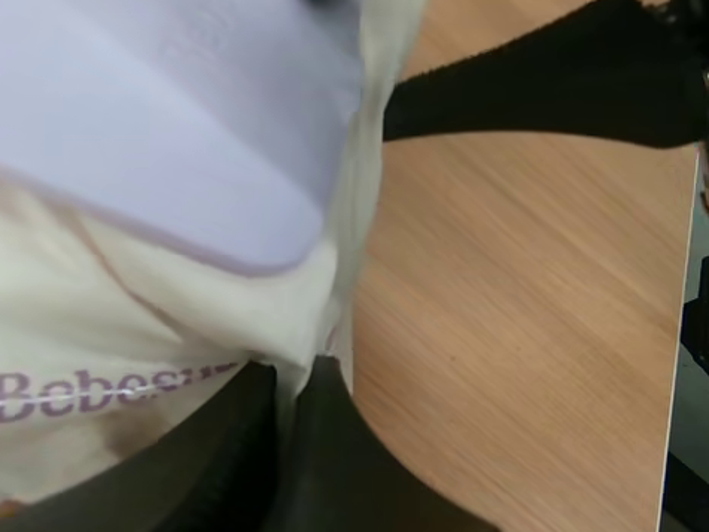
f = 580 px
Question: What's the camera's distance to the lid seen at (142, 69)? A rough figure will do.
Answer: 10 cm

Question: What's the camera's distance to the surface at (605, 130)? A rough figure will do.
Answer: 13 cm

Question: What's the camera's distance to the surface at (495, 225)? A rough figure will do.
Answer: 25 cm

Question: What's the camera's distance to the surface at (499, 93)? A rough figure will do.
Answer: 13 cm

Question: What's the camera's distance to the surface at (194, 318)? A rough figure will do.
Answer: 10 cm

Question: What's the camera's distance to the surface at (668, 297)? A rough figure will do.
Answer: 29 cm

